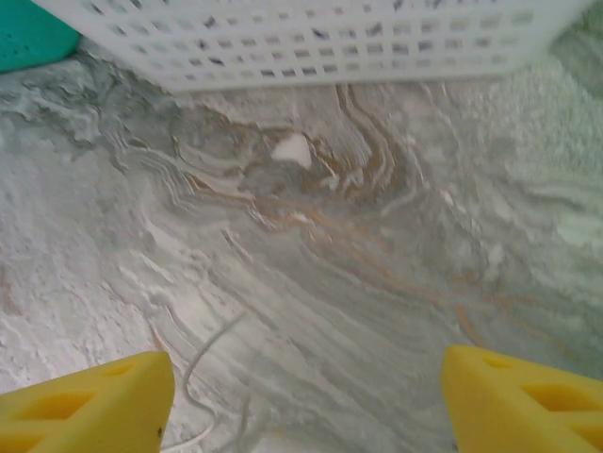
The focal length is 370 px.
<question>Estimate the distance from the camera to pixel <516, 242>. In millimeters, please. Just the number.</question>
<answer>151</answer>
<question>Could you estimate how far pixel <330, 214> is from the camera in millimeters? Just the number.</question>
<answer>171</answer>
<question>What's the depth to pixel <200, 353> in millimeters? Just the number.</question>
<answer>161</answer>
<question>Does pixel <107, 99> sit beyond the 500 millimetres mark from the camera? Write 1 for yes and 0 for no.</question>
<answer>0</answer>
<question>Find the distance between pixel <358, 374> and the camera. In millimeters, please. Just the number.</question>
<answer>145</answer>
<question>How far into the scene is pixel <325, 353>, counting from the camera in millimeters? Just the number.</question>
<answer>151</answer>
